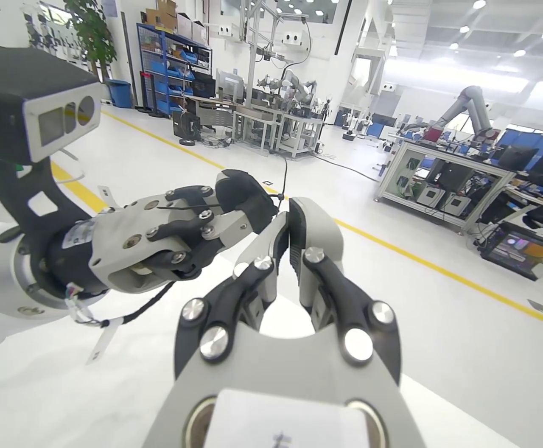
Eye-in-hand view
distance camera the metal-frame bench at (x=445, y=177)
Reply in plain English.
Answer:
The metal-frame bench at (x=445, y=177) lies at roughly 9.7 feet from the camera.
distance camera the surface at (x=425, y=379)
Reply in plain English.
Answer:
The surface at (x=425, y=379) lies at roughly 3.3 feet from the camera.
distance camera the leafy plant at (x=90, y=34)
Reply in plain English.
Answer:
The leafy plant at (x=90, y=34) lies at roughly 13.2 feet from the camera.
distance camera the surface at (x=274, y=101)
Reply in plain English.
Answer:
The surface at (x=274, y=101) lies at roughly 13.7 feet from the camera.
distance camera the surface at (x=197, y=31)
Reply in plain English.
Answer:
The surface at (x=197, y=31) lies at roughly 14.8 feet from the camera.
distance camera the surface at (x=413, y=173)
Reply in plain English.
Answer:
The surface at (x=413, y=173) lies at roughly 9.0 feet from the camera.
How far is the metal-frame bench at (x=445, y=177) located from the surface at (x=315, y=41)? Reply in plain English.
Answer:
The distance separating the metal-frame bench at (x=445, y=177) and the surface at (x=315, y=41) is roughly 18.7 feet.
